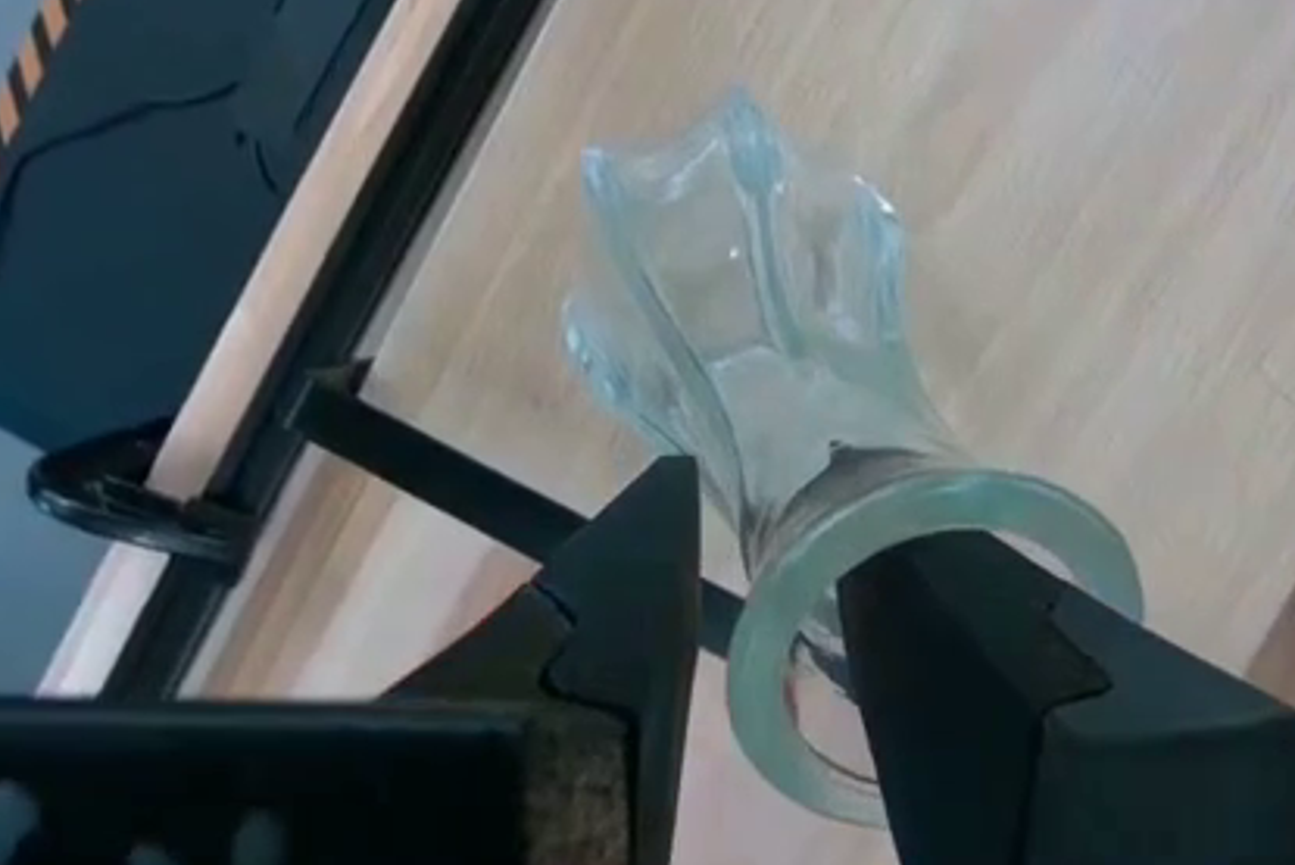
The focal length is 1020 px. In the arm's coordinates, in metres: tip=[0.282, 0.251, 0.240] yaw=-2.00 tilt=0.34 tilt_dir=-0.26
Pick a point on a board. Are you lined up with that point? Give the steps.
Board: pixel (1090, 129)
Where the gripper would land: (766, 410)
Offset right in the image ≈ 0.068 m
Offset up in the image ≈ 0.059 m
Image right, in the arm's axes = (cos(yaw), sin(yaw)) = (cos(-2.00), sin(-2.00)) = (-0.416, -0.909)
Image up, in the arm's axes = (-sin(yaw), cos(yaw)) = (0.909, -0.416)
Move = offset right * image right + offset up * image up = 0.068 * (-0.416, -0.909) + 0.059 * (0.909, -0.416) = (0.025, -0.086) m
New position = tip + move = (0.282, 0.251) + (0.025, -0.086) = (0.307, 0.165) m
Distance to move = sqrt(0.025^2 + (-0.086)^2) = 0.090 m
Lined up (within 0.02 m)? 0.090 >= 0.02, so no
